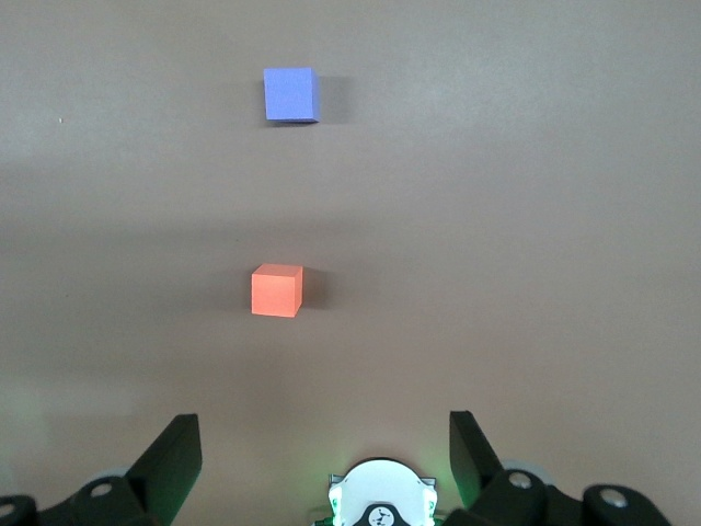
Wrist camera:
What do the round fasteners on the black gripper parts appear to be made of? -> They appear to be made of metal.
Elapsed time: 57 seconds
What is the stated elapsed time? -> 57 seconds
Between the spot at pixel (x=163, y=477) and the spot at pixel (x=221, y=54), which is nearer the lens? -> the spot at pixel (x=163, y=477)
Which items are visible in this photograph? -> A blue block, an orange block, two black gripper fingers and a rounded white device are visible on or above a plain grey surface.
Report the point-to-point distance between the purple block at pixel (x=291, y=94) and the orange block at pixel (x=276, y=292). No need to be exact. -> around 263 millimetres
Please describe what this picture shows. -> The picture shows a robotic gripper with black fingers at the lower edge, facing a plain grey surface on which a blue block and an orange block rest apart from each other.
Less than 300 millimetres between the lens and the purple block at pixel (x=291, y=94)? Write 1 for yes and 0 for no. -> 0
